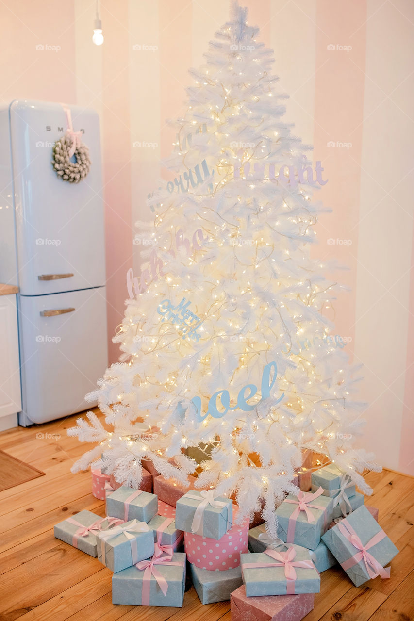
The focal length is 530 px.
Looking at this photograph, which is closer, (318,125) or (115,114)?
(318,125)

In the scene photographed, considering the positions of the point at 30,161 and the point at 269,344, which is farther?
the point at 30,161

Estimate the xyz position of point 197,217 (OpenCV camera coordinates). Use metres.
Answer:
(-0.04, -0.37, 2.08)

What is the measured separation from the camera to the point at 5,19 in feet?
10.6

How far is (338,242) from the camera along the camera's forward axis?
104 inches

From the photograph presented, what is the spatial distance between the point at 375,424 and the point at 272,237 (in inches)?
47.7

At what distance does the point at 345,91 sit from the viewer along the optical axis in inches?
99.9

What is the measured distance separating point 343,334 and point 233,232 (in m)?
1.01

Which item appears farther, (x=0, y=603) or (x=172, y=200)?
(x=172, y=200)

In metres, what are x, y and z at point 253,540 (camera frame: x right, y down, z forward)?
(0.16, 0.81, 1.85)

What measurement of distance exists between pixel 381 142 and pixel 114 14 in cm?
202

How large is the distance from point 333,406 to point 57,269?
5.71 feet

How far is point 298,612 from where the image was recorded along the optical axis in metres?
1.59

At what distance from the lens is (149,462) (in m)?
2.17

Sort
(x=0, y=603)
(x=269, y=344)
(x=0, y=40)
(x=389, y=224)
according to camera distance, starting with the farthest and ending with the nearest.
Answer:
(x=0, y=40) > (x=389, y=224) > (x=269, y=344) > (x=0, y=603)

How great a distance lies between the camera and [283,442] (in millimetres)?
1930

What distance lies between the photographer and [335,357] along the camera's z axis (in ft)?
7.20

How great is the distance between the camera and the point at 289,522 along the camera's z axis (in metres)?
1.83

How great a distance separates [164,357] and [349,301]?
1.09 metres

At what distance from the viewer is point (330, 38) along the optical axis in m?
2.54

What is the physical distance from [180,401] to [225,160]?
953mm

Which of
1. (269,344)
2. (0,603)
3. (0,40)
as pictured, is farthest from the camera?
(0,40)

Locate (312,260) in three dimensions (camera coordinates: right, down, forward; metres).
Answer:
(0.44, -0.21, 2.20)
